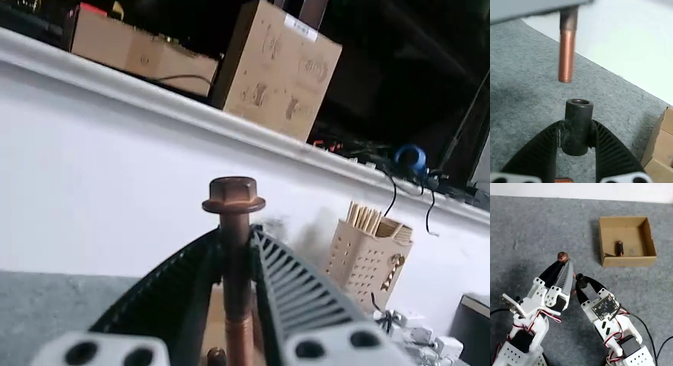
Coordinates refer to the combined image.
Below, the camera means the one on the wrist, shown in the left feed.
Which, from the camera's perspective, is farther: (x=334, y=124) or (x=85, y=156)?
(x=334, y=124)

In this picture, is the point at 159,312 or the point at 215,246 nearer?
the point at 159,312

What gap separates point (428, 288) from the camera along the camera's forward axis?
1016 millimetres

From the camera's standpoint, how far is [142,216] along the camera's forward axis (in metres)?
0.600

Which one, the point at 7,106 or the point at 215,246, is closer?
the point at 215,246

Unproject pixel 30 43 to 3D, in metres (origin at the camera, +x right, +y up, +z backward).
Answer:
(-0.286, 0.192, -0.463)

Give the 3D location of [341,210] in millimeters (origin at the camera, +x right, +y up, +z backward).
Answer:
(232, -61, -827)

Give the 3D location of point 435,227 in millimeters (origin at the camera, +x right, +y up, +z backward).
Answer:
(539, -120, -983)

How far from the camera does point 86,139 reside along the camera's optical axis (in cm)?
53.7

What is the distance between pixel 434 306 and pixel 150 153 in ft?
3.152

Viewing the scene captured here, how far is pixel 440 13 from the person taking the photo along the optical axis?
1214mm

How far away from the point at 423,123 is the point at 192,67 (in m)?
0.973

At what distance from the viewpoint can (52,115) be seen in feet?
1.673

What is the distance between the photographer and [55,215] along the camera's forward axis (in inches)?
21.13

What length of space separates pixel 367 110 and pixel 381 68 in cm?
14.2

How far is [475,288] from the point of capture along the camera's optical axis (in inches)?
44.49

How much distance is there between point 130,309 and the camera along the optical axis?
0.297ft

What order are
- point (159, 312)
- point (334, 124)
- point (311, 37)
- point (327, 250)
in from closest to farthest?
point (159, 312) < point (311, 37) < point (327, 250) < point (334, 124)

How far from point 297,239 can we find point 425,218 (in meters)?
0.426

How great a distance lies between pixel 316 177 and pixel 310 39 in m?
0.294

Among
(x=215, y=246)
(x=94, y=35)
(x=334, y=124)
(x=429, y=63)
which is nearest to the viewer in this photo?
(x=215, y=246)

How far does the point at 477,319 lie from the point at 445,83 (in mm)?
848

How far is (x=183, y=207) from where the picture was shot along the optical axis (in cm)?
63.2
